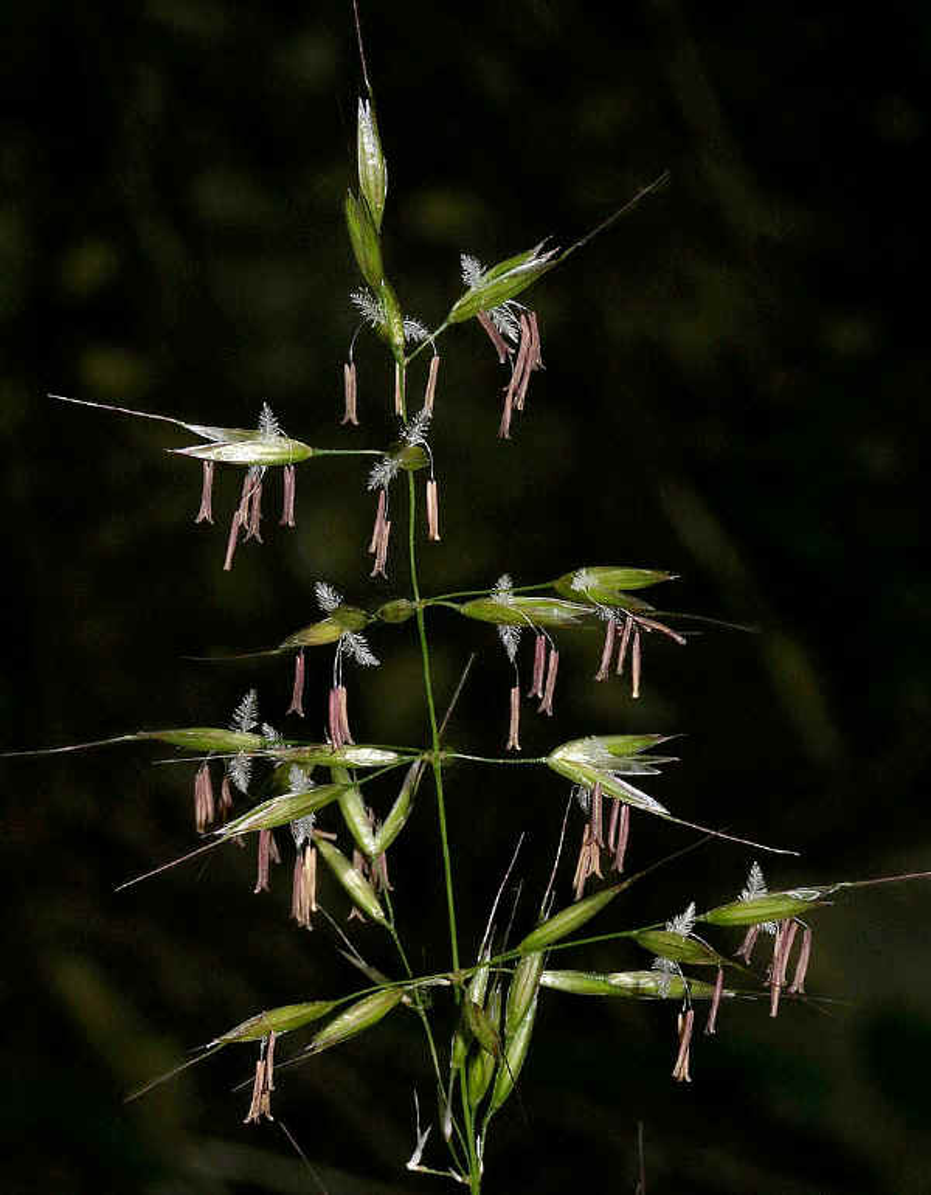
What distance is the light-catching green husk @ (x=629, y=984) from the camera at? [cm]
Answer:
13.3 centimeters
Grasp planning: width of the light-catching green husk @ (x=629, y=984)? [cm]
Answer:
0.2 centimeters
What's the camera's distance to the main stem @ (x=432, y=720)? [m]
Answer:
0.127 meters
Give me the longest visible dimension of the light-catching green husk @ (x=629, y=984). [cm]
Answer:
1.3 centimeters
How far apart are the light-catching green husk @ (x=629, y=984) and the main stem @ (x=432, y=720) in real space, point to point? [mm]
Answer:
23 millimeters
